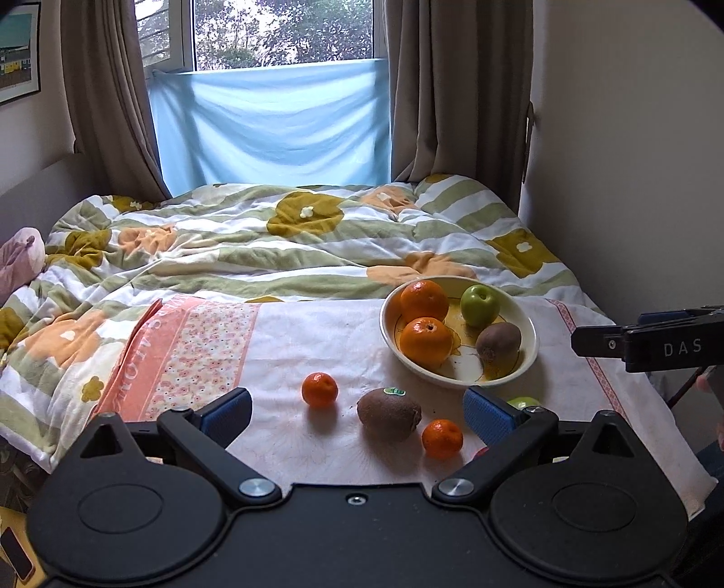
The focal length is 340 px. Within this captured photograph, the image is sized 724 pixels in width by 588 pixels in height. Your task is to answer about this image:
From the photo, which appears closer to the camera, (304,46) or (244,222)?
(244,222)

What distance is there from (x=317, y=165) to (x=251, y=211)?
553mm

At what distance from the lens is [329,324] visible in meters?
0.452

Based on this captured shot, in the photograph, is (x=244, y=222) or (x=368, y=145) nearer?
(x=244, y=222)

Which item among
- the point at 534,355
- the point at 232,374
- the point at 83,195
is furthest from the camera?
the point at 83,195

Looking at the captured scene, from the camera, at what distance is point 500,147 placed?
4.243 ft

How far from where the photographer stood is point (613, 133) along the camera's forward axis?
2.373 feet

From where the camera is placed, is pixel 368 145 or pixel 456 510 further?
pixel 368 145

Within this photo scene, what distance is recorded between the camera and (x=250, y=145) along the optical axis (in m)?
1.429

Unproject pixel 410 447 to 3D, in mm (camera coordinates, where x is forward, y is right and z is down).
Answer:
(309, 52, 130)

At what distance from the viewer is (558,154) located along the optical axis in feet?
3.463

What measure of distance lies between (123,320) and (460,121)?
4.467 feet

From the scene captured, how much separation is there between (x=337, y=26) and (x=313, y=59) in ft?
0.668

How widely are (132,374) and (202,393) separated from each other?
116 mm

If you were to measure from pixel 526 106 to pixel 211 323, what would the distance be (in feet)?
4.841

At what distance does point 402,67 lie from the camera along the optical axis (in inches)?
41.39

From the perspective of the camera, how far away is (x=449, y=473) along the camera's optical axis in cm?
28.5

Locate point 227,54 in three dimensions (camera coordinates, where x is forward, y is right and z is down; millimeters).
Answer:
(1155, -609, -1224)

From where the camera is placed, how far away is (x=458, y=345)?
16.09 inches

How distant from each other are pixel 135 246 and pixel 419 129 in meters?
1.130

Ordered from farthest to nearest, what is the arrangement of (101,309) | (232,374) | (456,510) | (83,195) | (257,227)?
(83,195), (257,227), (101,309), (232,374), (456,510)

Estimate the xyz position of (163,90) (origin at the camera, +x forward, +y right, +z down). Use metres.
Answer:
(1.180, -0.953, -1.102)

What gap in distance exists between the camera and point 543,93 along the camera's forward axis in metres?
1.038
